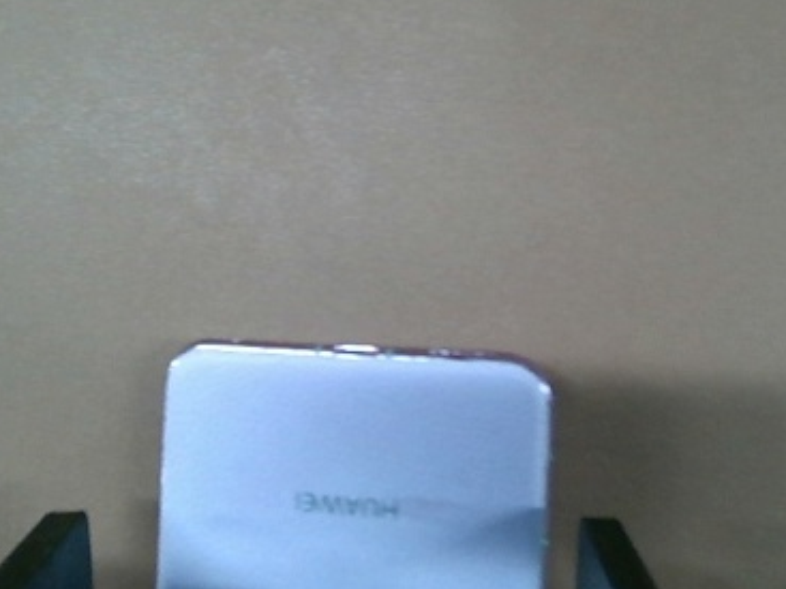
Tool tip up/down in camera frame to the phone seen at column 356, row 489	Up
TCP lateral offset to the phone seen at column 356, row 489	0.003 m right
